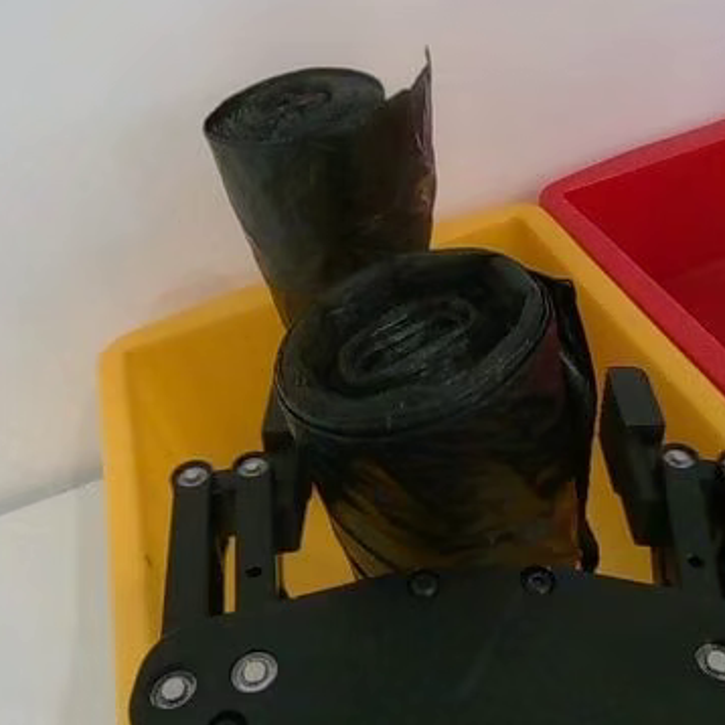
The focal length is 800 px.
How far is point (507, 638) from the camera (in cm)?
10.9
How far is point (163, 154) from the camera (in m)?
0.28
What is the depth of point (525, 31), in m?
0.31
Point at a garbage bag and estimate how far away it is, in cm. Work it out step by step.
Position in the image: (325, 163)
Edge pixels: (239, 218), (429, 137)
Apparent span = √((429 - 239)² + (218 - 137)²) = 207 px
True span ≈ 5.2 cm
Depth = focal length × true span / apparent span = 800 × 5.2 / 207 = 20.1 cm
